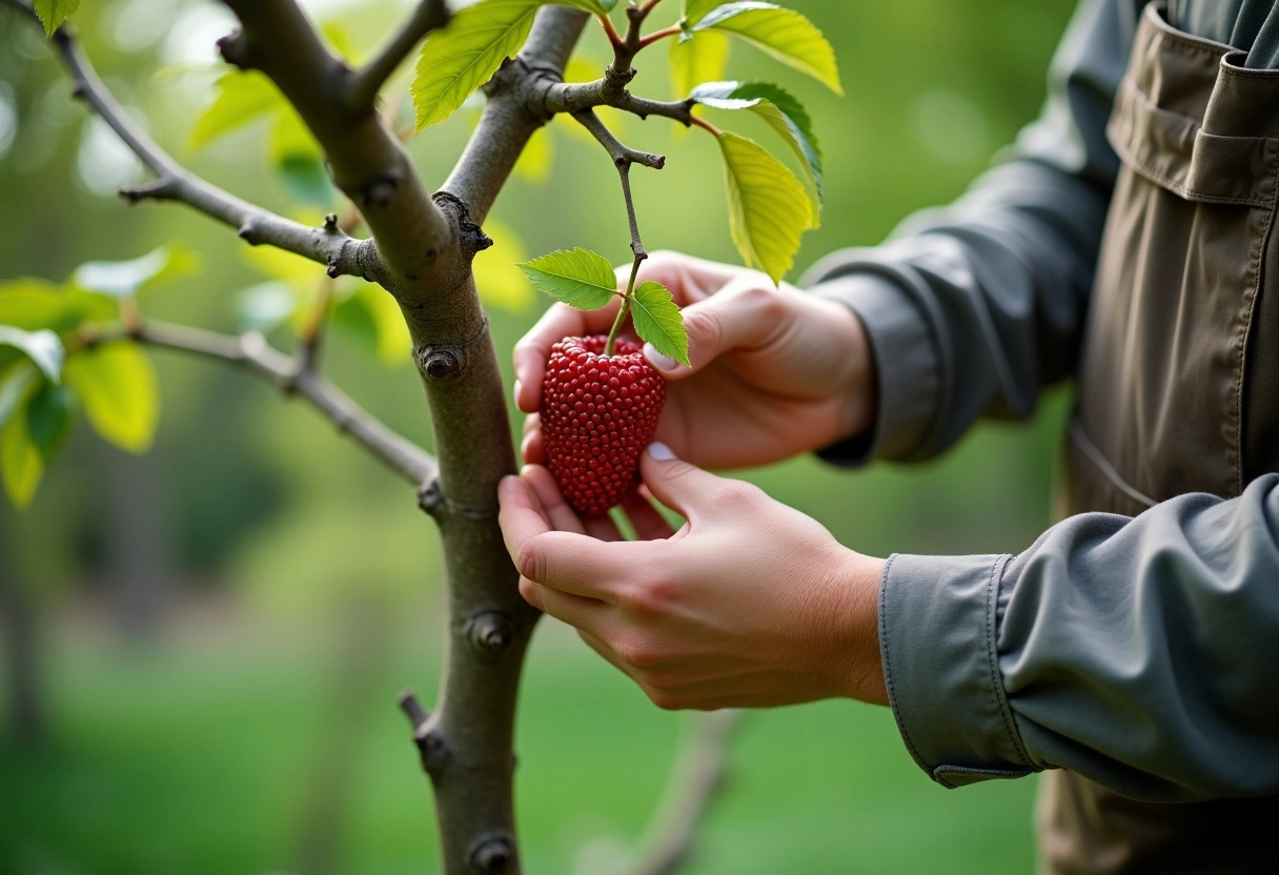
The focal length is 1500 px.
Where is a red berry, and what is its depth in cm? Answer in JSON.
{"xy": [599, 419], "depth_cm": 69.2}
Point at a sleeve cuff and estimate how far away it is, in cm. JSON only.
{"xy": [948, 668], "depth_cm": 64.5}
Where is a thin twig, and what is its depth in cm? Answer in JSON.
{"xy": [289, 383], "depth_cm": 83.8}
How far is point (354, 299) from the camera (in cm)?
89.1
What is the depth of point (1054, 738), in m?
0.635
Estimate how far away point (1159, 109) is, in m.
0.740
